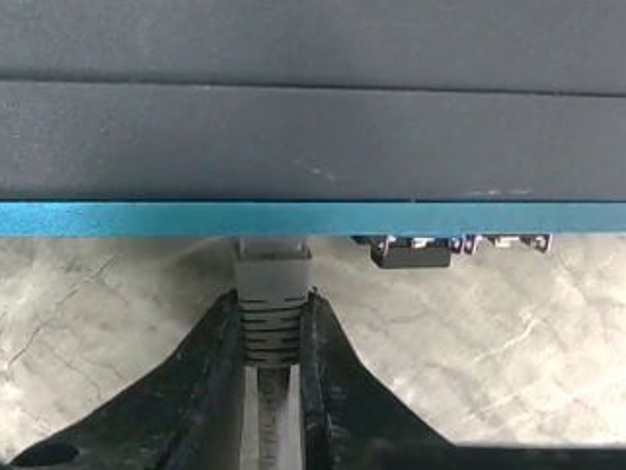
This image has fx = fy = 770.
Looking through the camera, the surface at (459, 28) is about 104 millimeters away.
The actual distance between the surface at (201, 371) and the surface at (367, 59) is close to 47 millimeters.
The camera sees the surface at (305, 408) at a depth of 91 millimeters.
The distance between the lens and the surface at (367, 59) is 102 millimeters.
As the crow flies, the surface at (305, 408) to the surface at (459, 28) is 54 millimeters.
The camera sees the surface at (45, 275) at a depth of 143 millimeters.
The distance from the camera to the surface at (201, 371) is 102 millimeters.
